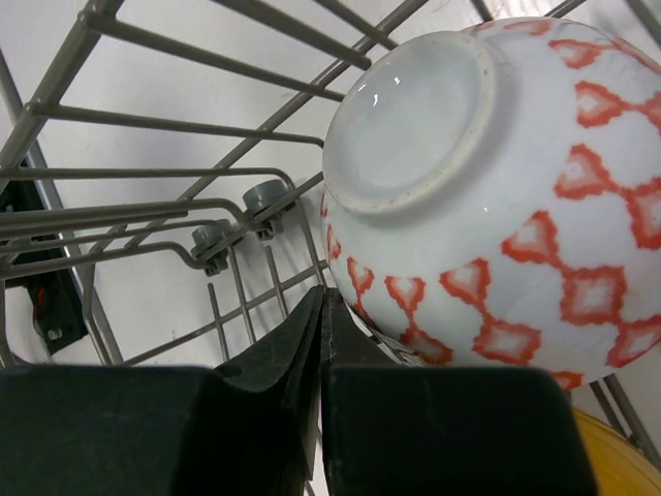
<question>Would you say pixel column 640, row 265 is behind pixel column 137, row 321, depth-wise, from the camera's view? (Y/N)</question>
<answer>N</answer>
<question>Which is closer to where the photo was taken from, pixel column 480, row 272 or pixel column 165, row 218? Answer in a sentence.</question>
<answer>The closer one is pixel column 480, row 272.</answer>
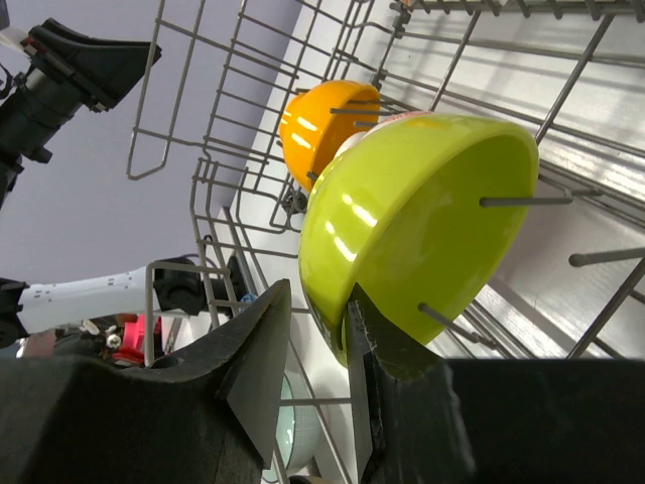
<question>Would you say pixel column 544, row 396 is behind pixel column 565, row 42, depth-wise, from the camera's view? (Y/N)</question>
<answer>N</answer>
<question>Which is closer to where the photo was taken from, pixel column 132, row 424 or pixel column 23, row 266? Answer in a sentence.</question>
<answer>The closer one is pixel column 132, row 424.</answer>
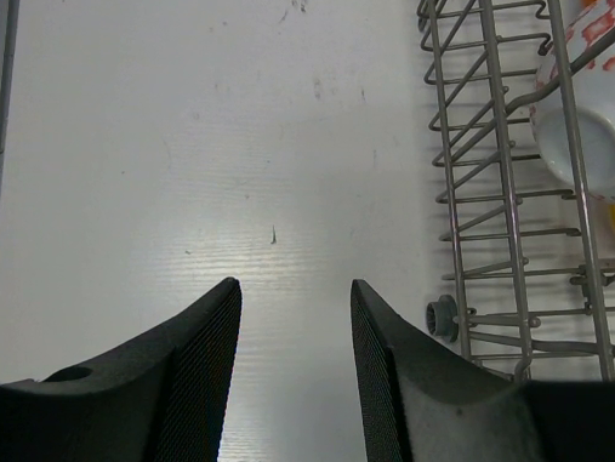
<question>Would you say pixel column 518, row 451 is behind pixel column 414, row 6, depth-wise, from the camera's view? (Y/N)</question>
<answer>N</answer>
<question>Which is closer to where the photo was taken from, pixel column 132, row 38 or pixel column 587, row 169? Answer in a sentence.</question>
<answer>The closer one is pixel column 587, row 169.</answer>
